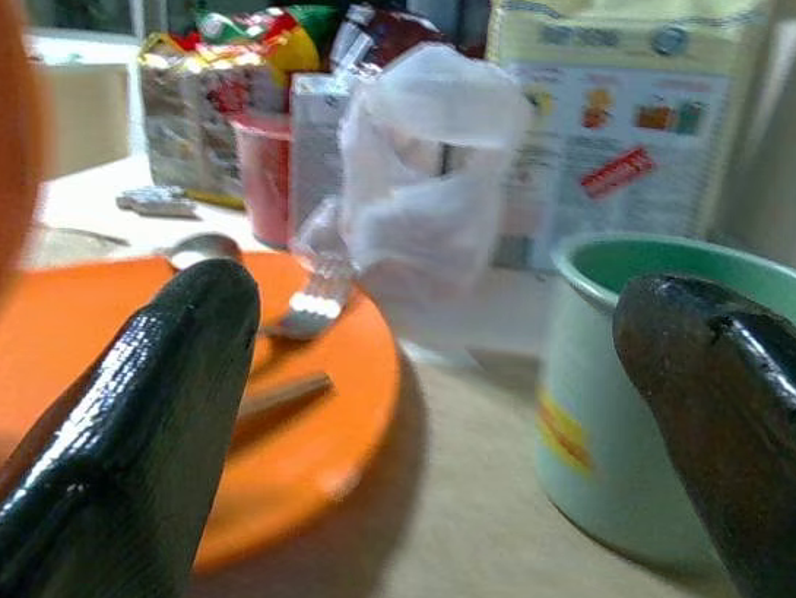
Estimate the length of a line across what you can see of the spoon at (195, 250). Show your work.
Actual size ≈ 4.2 cm
Edges: (165, 256), (237, 244)
Apparent size = √((237 − 165)² + (256 − 244)²) = 73 px
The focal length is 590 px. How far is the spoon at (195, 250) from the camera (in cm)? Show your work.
Distance = focal length × actual size ÷ apparent size = 590 × 4.2 ÷ 73 = 33.9 cm
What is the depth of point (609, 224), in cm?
37.6
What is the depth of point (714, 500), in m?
0.076
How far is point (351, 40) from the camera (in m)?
0.493
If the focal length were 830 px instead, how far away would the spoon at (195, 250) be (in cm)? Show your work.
Distance = focal length × actual size ÷ apparent size = 830 × 4.2 ÷ 73 = 47.8 cm
